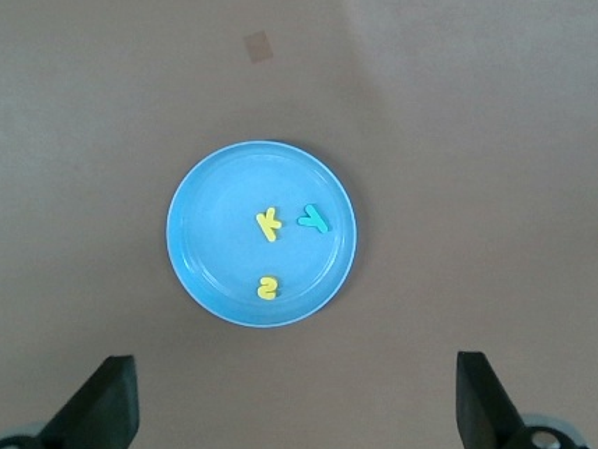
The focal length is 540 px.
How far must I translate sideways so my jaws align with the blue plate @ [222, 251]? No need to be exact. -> About 0.11 meters left.
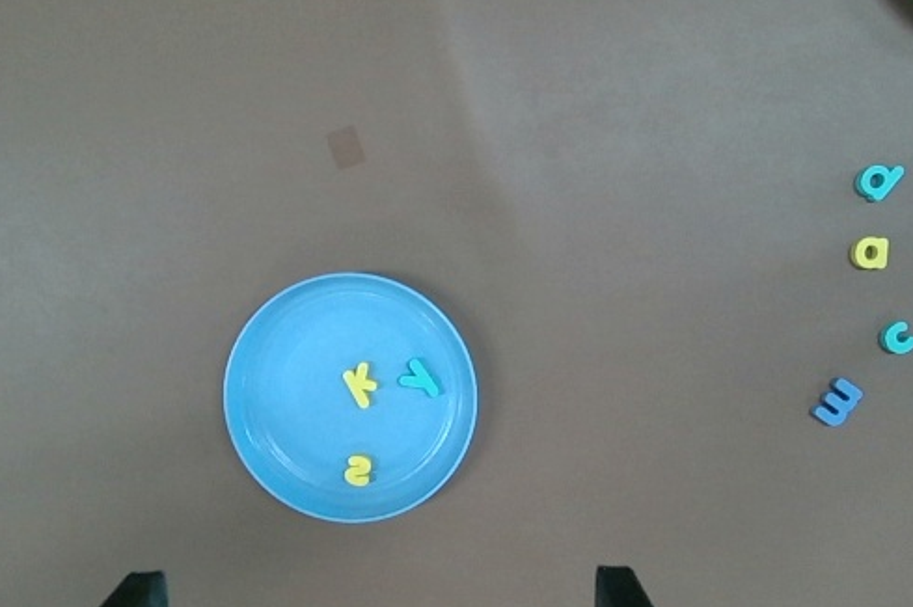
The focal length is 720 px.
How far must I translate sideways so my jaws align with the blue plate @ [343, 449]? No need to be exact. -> About 0.06 meters left.
